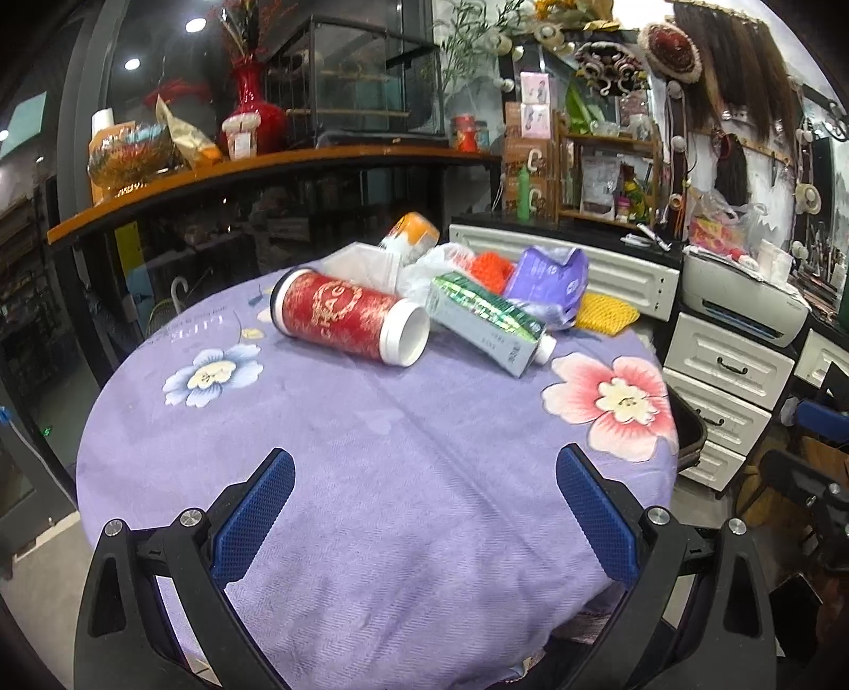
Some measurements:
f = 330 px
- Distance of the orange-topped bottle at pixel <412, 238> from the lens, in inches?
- About 16.0 inches.
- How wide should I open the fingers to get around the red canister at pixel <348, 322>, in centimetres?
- Best guess: 7.0 centimetres.
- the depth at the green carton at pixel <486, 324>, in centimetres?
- Its depth is about 29.5 centimetres.
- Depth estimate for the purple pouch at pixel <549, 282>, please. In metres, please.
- Maybe 0.404 metres.
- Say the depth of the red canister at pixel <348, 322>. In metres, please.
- The camera is 0.306 metres from the red canister at pixel <348, 322>.
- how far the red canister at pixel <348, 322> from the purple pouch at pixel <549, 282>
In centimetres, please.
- Approximately 26.7 centimetres.
